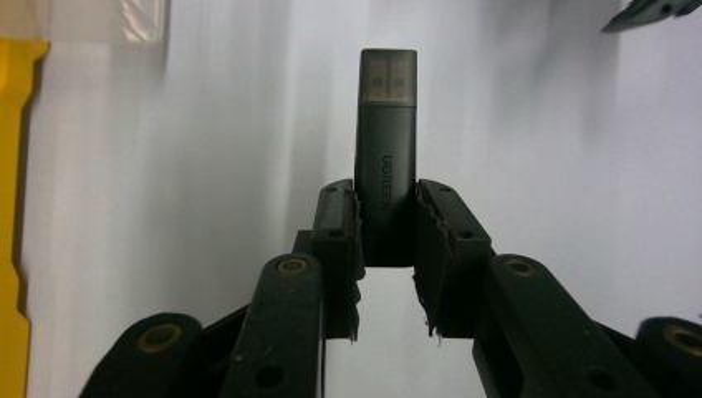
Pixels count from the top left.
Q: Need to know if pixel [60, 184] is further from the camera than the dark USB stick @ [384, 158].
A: yes
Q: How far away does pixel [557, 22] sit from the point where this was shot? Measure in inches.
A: 7.5 in
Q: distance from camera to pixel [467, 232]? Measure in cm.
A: 7.0 cm
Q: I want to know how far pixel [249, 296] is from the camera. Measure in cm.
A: 18.6 cm
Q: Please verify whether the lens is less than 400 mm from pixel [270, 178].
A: yes
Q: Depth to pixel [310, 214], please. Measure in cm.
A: 18.7 cm
